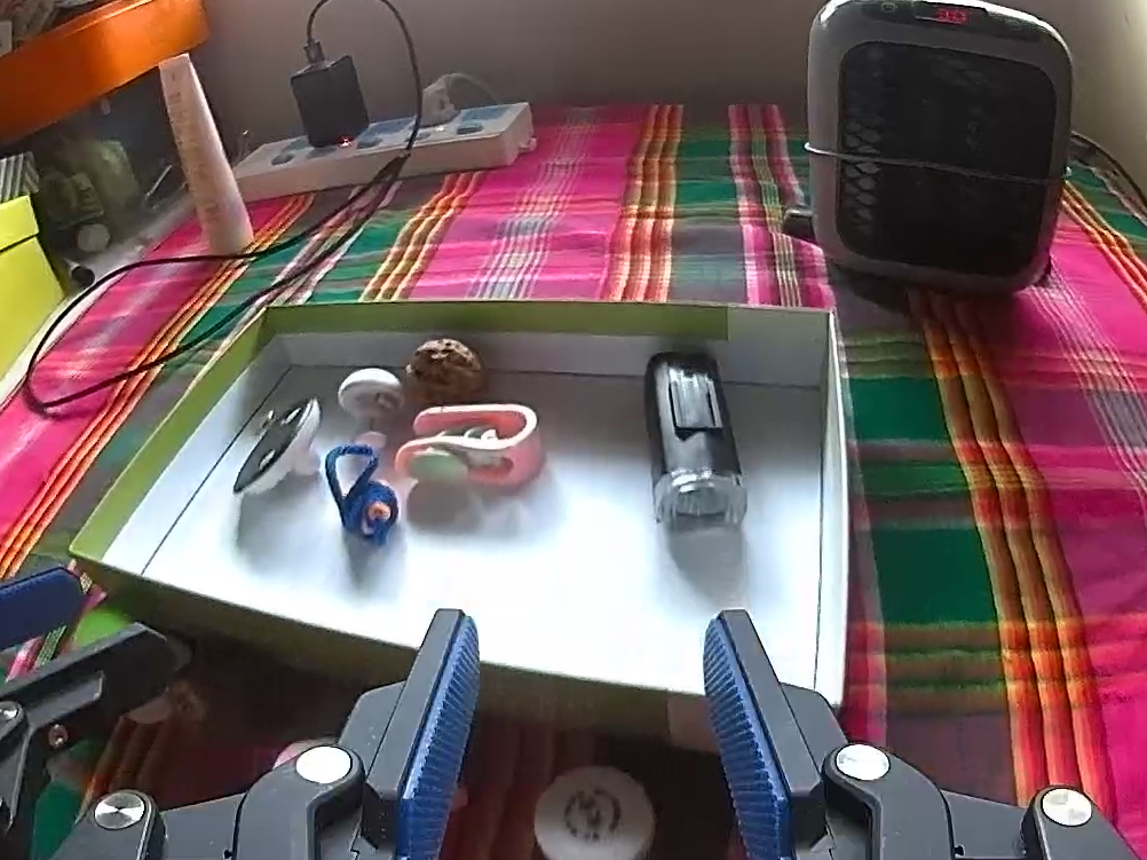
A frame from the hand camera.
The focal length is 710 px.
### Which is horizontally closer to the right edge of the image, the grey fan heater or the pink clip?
The grey fan heater

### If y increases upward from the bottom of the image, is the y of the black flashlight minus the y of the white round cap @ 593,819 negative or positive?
Positive

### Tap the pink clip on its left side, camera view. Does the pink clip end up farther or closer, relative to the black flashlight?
Closer

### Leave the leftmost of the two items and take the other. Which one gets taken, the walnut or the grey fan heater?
The grey fan heater

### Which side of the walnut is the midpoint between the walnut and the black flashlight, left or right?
Right

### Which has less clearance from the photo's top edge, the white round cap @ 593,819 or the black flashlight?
The black flashlight

